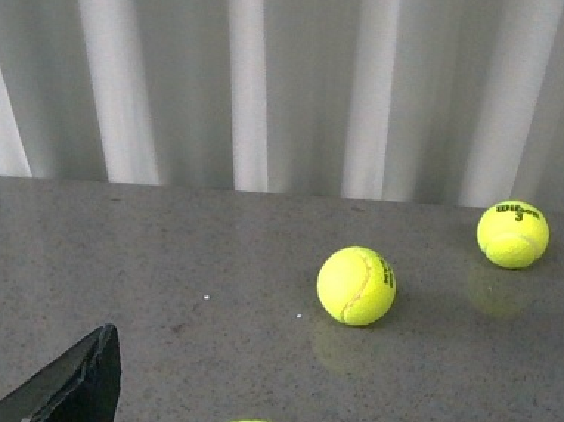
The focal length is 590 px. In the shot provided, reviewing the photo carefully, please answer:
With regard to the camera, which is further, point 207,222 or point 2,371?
point 207,222

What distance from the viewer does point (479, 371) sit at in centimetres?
46.6

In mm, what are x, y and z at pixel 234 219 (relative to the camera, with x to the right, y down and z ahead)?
(-53, 9, 662)

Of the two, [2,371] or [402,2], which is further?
[402,2]

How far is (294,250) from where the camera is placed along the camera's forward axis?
0.611 meters

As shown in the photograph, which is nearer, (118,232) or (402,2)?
(402,2)

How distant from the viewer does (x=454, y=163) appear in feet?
2.276

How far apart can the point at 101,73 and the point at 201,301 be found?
29.4 cm

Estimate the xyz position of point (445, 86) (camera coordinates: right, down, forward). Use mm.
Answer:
(179, -137, 643)

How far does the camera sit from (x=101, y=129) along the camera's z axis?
0.709 meters

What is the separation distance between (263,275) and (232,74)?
22.7 cm

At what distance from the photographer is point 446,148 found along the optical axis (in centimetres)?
68.5

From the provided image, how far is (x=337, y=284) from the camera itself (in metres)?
0.487

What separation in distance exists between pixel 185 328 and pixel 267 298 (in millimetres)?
82

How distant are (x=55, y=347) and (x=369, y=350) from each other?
25.5 centimetres

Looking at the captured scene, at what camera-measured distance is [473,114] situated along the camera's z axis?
2.152 ft

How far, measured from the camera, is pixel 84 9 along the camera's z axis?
62.4 centimetres

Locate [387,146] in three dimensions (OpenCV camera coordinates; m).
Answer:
(0.119, -0.072, 0.665)

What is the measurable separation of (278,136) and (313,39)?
0.374ft

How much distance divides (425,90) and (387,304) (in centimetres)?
26.5

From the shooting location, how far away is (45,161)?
728 mm

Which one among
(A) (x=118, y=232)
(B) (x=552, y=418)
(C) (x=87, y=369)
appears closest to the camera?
(C) (x=87, y=369)

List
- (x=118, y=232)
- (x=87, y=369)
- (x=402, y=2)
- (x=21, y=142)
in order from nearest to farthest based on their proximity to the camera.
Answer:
(x=87, y=369)
(x=402, y=2)
(x=118, y=232)
(x=21, y=142)
